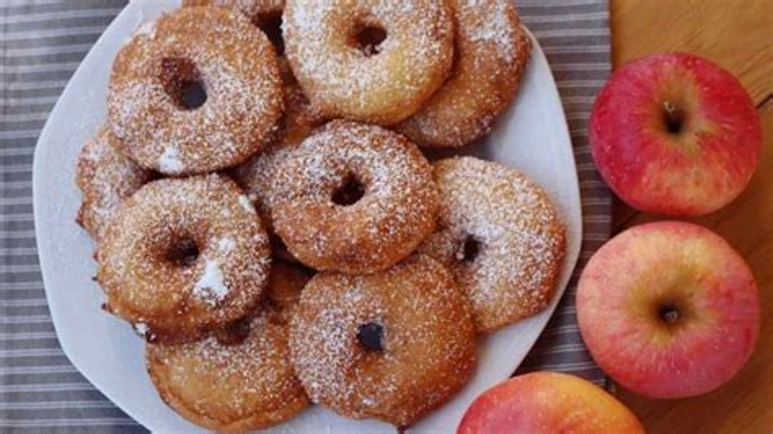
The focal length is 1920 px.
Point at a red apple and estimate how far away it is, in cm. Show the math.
Position in the image: (669, 309)
Edge pixels: (581, 276), (755, 341)
Apparent size = sqrt((755 - 581)**2 + (341 - 276)**2) = 186 px
True size ~ 7.7 cm
Distance = focal length * true size / apparent size = 1920 * 7.7 / 186 = 79.5 cm
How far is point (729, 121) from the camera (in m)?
0.803
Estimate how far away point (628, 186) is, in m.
0.812
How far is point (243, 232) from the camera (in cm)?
80.5
